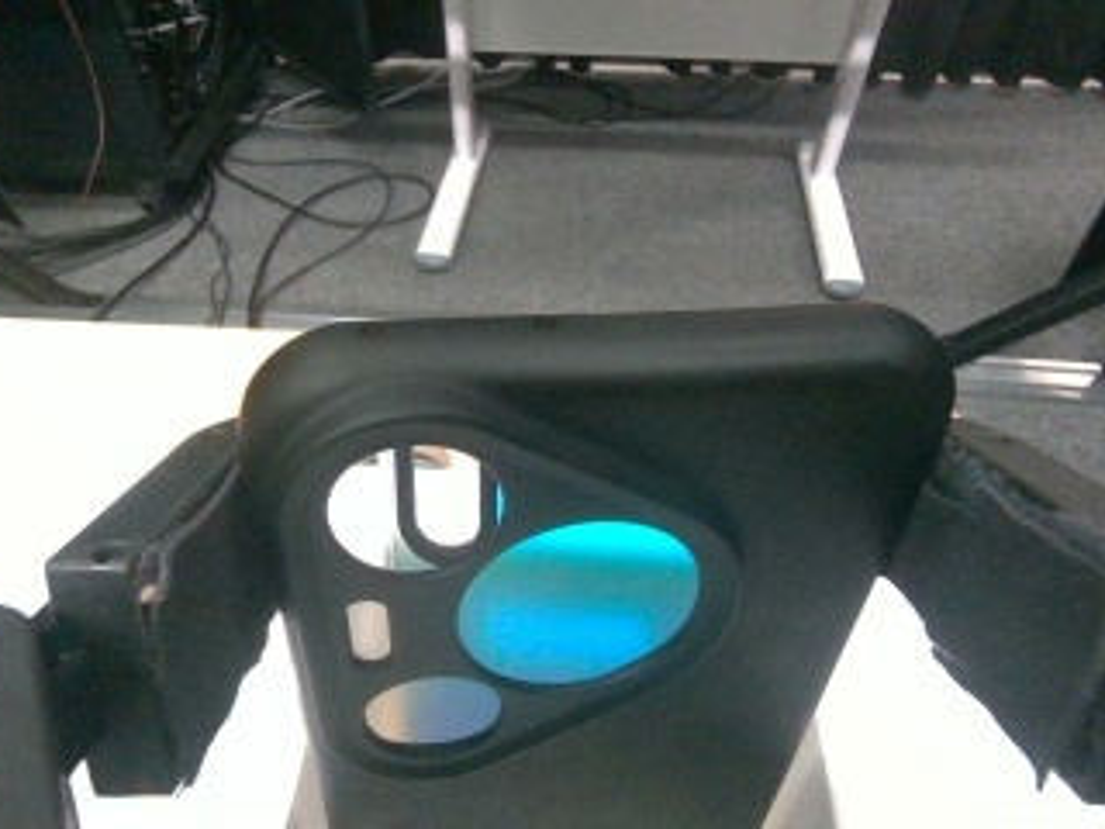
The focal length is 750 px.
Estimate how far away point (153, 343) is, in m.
0.371
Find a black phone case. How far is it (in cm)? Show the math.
Location: (595, 585)
Edge pixels: (285, 584), (885, 562)
Size in pixels = √((885 − 285)² + (584 − 562)²) = 600 px
Physical size ≈ 7.0 cm
Depth = focal length × physical size ÷ size in pixels = 750 × 7.0 ÷ 600 = 8.8 cm
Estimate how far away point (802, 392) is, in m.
0.077
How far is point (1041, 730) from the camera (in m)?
0.072
